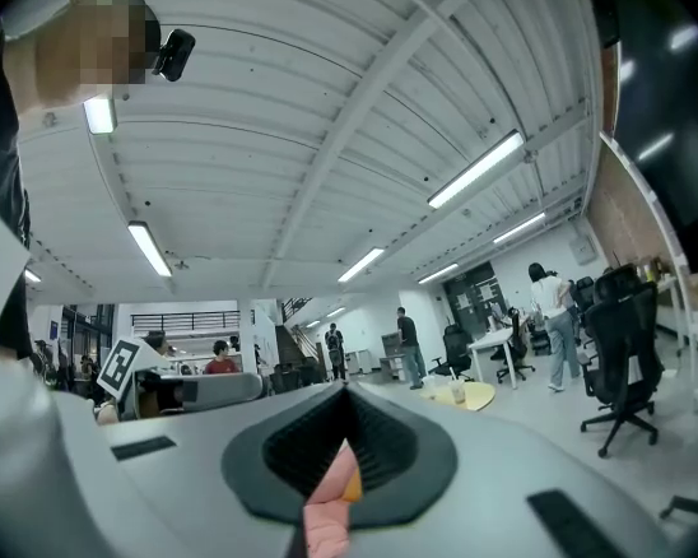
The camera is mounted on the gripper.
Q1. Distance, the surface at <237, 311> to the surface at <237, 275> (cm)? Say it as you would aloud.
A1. Seventy-seven centimetres

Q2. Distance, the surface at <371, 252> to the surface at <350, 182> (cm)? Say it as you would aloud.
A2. One hundred six centimetres

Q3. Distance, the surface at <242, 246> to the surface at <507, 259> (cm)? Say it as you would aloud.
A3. Five hundred sixty-two centimetres

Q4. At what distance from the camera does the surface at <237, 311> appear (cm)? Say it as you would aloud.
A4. Three hundred fifty-two centimetres

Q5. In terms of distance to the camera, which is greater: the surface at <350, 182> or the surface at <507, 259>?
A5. The surface at <507, 259>

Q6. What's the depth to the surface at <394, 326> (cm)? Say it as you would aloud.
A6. Four hundred twenty-one centimetres

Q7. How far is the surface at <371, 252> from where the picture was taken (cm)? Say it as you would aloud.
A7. Two hundred seventy-six centimetres

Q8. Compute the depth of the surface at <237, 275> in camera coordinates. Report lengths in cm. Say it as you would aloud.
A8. Three hundred twenty-eight centimetres

